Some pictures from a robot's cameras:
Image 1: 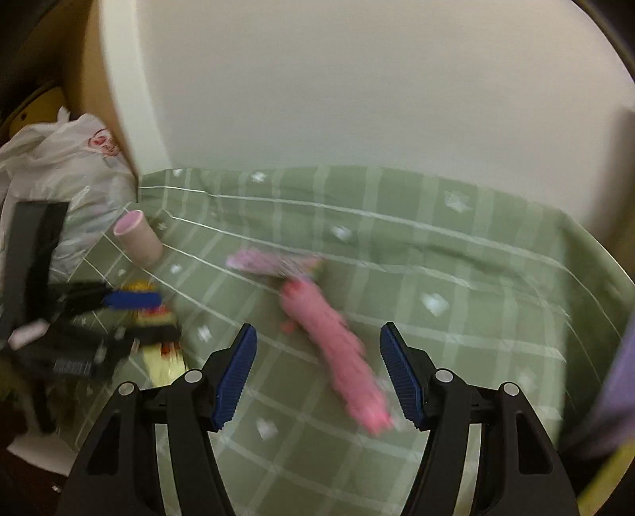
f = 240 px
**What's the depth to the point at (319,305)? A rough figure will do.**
20 cm

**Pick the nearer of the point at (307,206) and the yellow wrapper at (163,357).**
the yellow wrapper at (163,357)

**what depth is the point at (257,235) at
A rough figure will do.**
27 cm

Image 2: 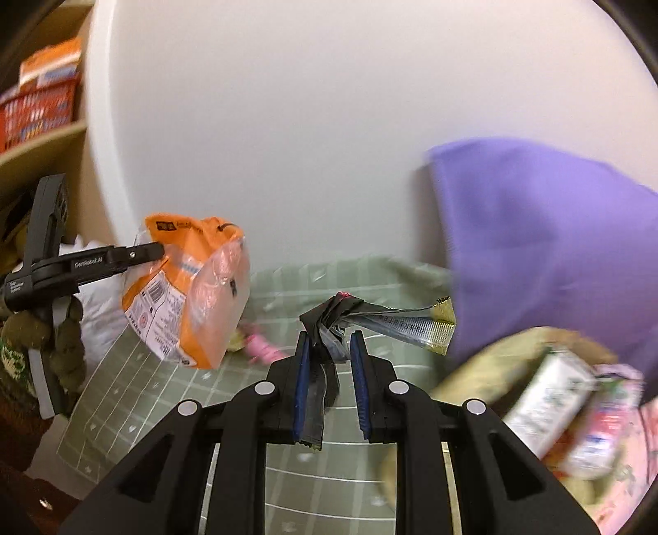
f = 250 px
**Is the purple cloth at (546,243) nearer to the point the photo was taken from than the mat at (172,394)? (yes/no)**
yes

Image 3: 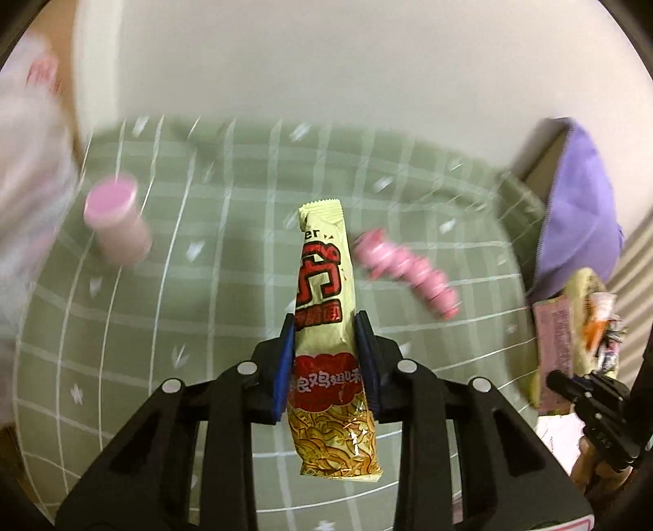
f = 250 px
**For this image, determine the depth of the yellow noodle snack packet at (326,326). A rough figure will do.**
10 cm

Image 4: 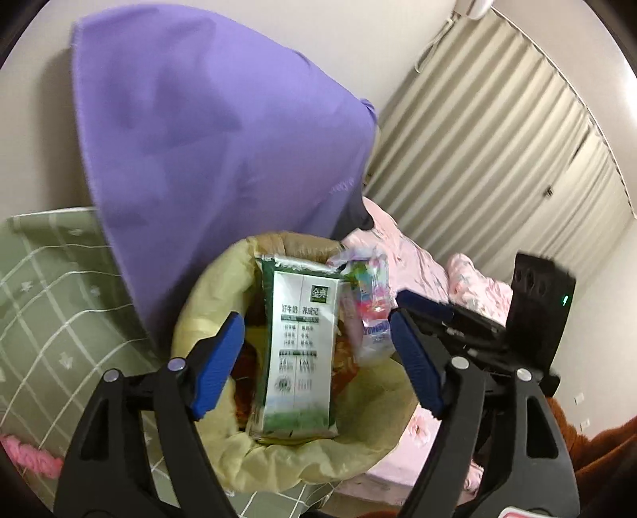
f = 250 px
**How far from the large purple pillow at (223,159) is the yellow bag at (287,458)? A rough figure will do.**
24 cm

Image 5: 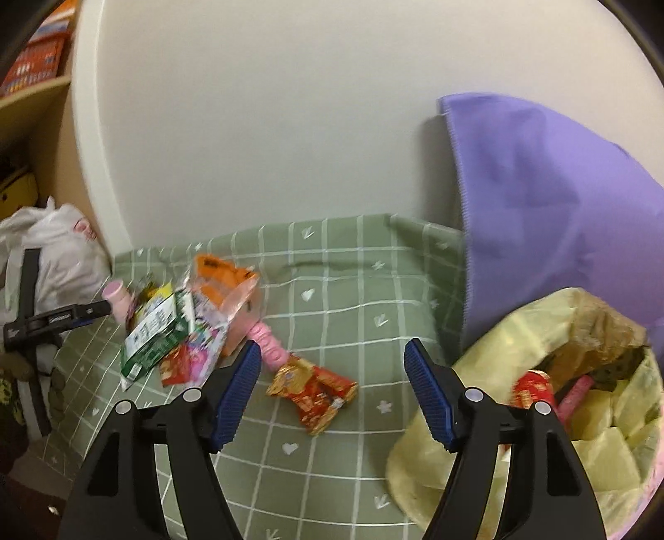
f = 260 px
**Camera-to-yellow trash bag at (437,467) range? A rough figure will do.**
11 cm

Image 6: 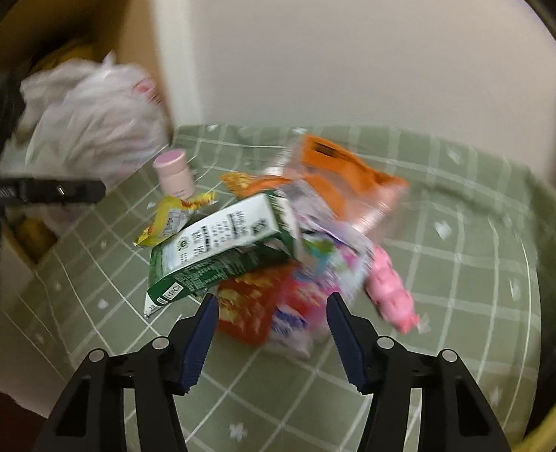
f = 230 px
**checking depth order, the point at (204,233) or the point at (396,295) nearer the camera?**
the point at (396,295)

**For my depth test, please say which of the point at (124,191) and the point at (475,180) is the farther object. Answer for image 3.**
the point at (475,180)

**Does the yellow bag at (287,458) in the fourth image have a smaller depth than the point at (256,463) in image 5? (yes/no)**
yes

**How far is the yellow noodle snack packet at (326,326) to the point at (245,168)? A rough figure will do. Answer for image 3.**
21 cm

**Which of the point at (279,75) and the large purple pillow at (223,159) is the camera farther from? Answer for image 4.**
the point at (279,75)

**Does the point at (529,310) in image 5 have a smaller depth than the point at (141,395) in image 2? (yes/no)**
yes

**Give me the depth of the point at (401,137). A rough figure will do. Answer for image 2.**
29 cm

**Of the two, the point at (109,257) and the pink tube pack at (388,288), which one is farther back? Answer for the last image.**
the point at (109,257)

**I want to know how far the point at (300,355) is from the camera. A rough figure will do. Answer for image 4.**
17 cm

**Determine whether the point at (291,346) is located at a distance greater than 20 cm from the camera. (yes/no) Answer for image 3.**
no

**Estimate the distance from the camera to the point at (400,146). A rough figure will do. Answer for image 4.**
173 cm

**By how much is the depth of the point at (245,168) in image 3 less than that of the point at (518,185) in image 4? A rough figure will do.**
117 cm

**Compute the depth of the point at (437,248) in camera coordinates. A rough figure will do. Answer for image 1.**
18 cm

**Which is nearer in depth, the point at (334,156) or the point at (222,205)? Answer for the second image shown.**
the point at (334,156)

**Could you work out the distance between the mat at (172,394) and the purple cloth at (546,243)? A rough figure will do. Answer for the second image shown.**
55 cm

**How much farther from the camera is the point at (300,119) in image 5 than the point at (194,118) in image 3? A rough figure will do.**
6 cm

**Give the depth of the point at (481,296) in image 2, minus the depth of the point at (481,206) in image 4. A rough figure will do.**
-139 cm

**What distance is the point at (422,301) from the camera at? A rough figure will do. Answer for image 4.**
21 cm

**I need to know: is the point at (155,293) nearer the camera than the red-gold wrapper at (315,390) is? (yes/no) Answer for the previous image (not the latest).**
no

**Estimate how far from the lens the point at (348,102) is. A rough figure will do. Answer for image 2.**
27 cm

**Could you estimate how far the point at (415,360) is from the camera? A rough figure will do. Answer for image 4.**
8 cm

